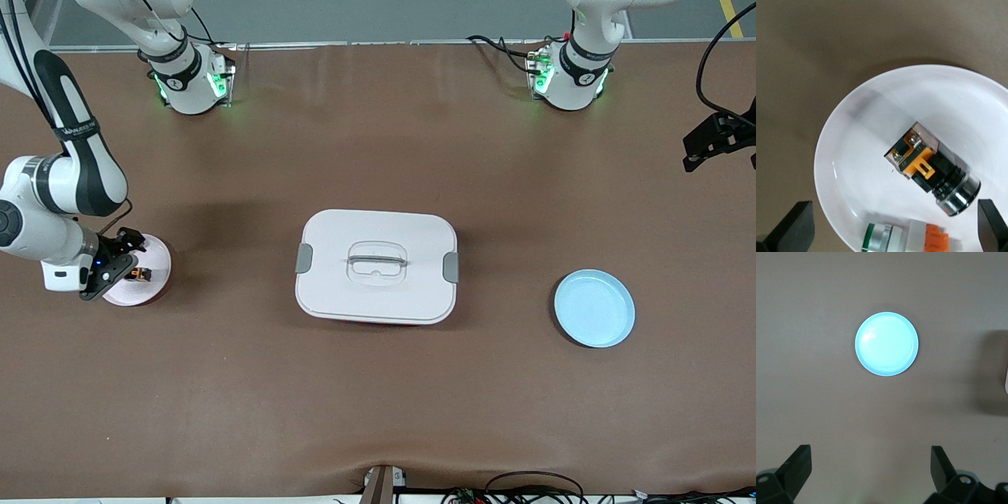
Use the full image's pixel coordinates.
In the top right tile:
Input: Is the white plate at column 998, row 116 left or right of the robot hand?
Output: right
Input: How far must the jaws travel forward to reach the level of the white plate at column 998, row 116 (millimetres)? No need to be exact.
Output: 52
